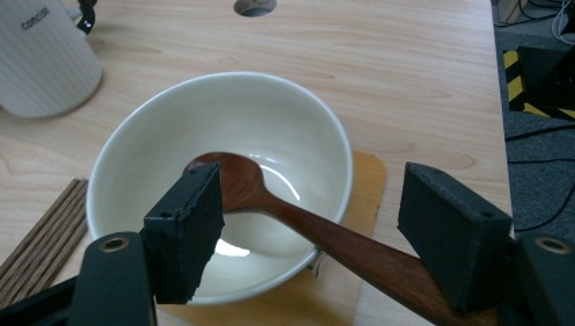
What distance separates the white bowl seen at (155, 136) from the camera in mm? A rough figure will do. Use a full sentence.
The white bowl seen at (155, 136) appears at a camera distance of 166 millimetres.
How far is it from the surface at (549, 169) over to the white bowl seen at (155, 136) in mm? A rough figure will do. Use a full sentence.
A straight line from the surface at (549, 169) to the white bowl seen at (155, 136) would be 1104 millimetres long.
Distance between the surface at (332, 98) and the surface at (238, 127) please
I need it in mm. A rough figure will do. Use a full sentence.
A straight line from the surface at (332, 98) to the surface at (238, 127) would be 97 millimetres long.
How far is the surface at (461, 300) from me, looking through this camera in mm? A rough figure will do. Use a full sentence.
The surface at (461, 300) has a depth from the camera of 67 millimetres.
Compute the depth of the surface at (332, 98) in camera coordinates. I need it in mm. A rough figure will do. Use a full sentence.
From where the picture was taken, the surface at (332, 98) is about 248 millimetres away.
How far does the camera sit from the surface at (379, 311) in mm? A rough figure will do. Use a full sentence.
The surface at (379, 311) has a depth from the camera of 160 millimetres.
